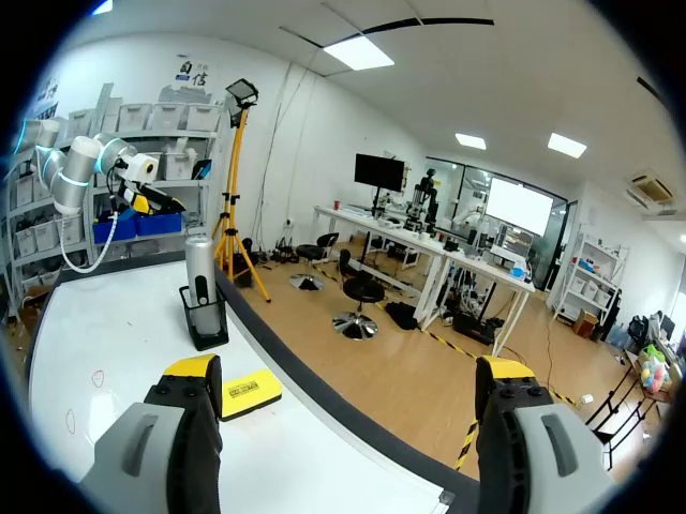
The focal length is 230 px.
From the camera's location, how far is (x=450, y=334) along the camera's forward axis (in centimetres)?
190.3

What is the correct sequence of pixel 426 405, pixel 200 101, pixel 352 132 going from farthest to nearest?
1. pixel 352 132
2. pixel 200 101
3. pixel 426 405

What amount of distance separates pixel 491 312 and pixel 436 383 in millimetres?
1795

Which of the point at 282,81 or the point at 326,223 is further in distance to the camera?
the point at 326,223

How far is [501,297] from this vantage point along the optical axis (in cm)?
307.4

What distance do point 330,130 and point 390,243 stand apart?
2126 mm

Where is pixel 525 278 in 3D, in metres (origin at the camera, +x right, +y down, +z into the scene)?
(1.418, 0.135, 1.400)

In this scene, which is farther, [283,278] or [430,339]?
[283,278]

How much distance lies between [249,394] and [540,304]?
182.52 inches

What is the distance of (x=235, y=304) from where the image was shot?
0.491 m

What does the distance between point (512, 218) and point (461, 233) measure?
4.596ft

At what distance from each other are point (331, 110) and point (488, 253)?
112.69 inches

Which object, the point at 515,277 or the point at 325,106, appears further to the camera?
the point at 325,106

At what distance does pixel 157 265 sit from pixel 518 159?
5.513 m

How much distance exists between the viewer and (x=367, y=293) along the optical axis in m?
1.606

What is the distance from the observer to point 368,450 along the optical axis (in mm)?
228

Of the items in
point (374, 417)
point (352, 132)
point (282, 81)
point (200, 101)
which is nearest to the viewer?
point (374, 417)

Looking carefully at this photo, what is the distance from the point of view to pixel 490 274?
55.58 inches

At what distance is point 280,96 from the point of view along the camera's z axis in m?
2.167

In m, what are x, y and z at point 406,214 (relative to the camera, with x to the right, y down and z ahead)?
(0.817, -0.667, 3.060)

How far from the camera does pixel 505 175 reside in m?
4.190

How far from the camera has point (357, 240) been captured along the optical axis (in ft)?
13.934

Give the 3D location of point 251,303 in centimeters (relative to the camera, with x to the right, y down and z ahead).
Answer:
(-84.0, 35.8, 180.7)
